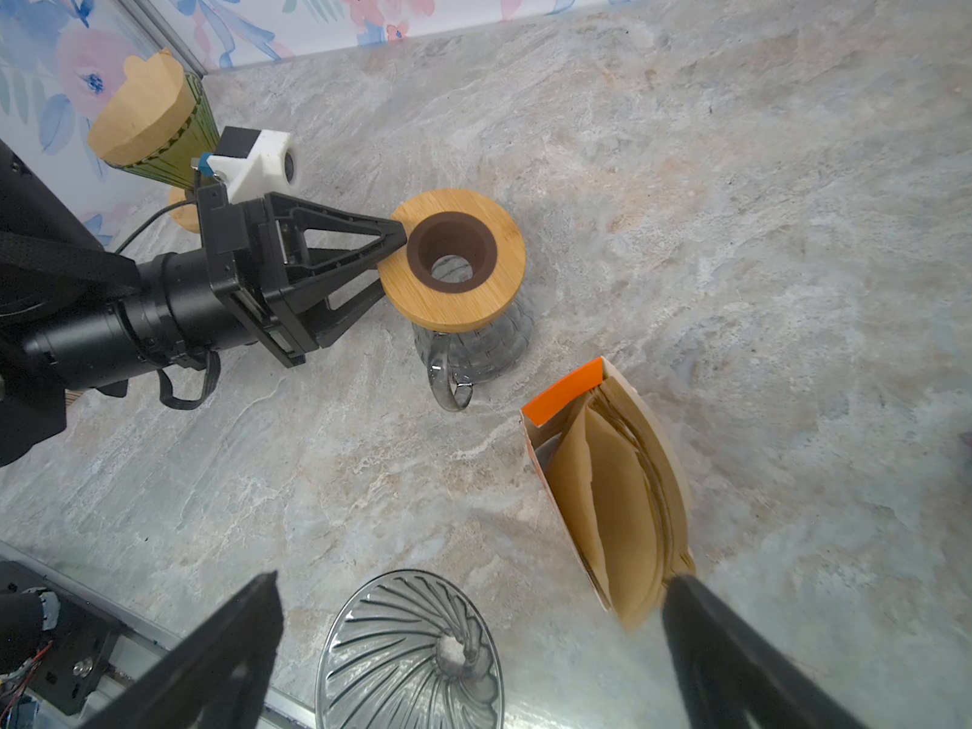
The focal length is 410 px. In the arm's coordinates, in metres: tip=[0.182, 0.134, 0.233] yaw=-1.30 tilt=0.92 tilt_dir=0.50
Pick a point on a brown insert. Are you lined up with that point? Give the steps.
Brown insert: at (452, 259)
Going straight down, the gripper lands at: (559, 571)
Offset right in the picture ≈ -0.053 m
Offset up in the picture ≈ 0.201 m
Picture right, in the arm's axes = (cos(yaw), sin(yaw)) = (cos(-1.30), sin(-1.30)) = (0.267, -0.964)
Picture up, in the arm's axes = (-sin(yaw), cos(yaw)) = (0.964, 0.267)
Move = offset right · picture right + offset up · picture up = -0.053 · (0.267, -0.964) + 0.201 · (0.964, 0.267) = (0.180, 0.105) m
Goal = tip + move = (0.182, 0.134) + (0.180, 0.105) = (0.362, 0.239) m
Distance to move = √(0.180² + 0.105²) = 0.208 m
Lined up (within 0.02 m)? 0.208 ≥ 0.02, so no
